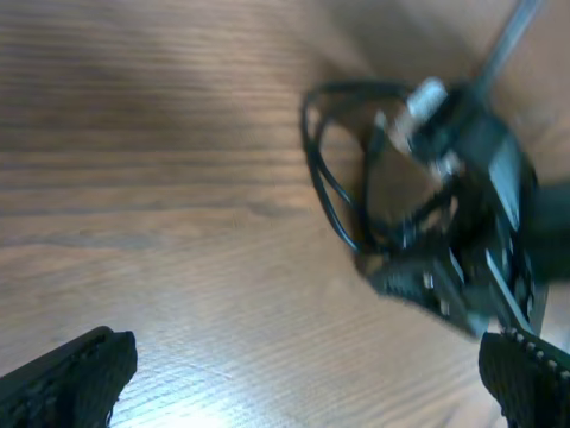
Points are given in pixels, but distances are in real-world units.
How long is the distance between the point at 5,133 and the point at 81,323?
103 mm

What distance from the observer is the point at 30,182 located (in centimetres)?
20.2

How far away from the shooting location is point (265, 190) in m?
0.26

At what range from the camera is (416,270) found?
0.695 feet

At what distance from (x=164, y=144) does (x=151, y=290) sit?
8.5 centimetres

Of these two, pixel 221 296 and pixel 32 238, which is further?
pixel 221 296

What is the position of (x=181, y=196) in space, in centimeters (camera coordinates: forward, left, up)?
(23.3, 6.1, 1.0)

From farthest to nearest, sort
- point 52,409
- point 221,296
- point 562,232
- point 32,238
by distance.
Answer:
1. point 221,296
2. point 32,238
3. point 562,232
4. point 52,409

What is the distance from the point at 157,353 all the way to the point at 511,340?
18.3 centimetres

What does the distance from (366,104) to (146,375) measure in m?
0.24

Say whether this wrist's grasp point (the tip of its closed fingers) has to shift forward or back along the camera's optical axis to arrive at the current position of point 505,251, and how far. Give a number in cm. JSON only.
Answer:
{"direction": "forward", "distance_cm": 8.7}

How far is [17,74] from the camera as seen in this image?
20.8 cm

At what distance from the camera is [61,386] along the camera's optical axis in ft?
0.25

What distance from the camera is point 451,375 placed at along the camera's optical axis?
0.30 metres

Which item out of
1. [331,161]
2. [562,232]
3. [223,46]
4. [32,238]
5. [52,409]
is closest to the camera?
[52,409]

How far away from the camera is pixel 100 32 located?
22.9 cm

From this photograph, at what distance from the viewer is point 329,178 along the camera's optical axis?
0.911 feet

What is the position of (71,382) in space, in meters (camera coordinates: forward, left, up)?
(0.079, 0.042, -0.034)

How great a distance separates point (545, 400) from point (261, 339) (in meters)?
0.18

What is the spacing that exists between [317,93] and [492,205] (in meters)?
0.15

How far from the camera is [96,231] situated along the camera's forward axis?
0.21m

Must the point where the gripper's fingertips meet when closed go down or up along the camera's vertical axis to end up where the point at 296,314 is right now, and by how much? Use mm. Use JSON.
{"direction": "down", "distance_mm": 32}

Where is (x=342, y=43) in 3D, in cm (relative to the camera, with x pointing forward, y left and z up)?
(30.6, -4.6, 13.7)

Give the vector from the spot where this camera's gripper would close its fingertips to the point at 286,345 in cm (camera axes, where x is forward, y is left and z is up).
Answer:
(15.2, 0.4, -5.0)

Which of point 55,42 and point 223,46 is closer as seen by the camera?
point 55,42

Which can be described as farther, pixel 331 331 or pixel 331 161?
pixel 331 161

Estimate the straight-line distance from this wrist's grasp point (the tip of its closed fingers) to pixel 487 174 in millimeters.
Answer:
132
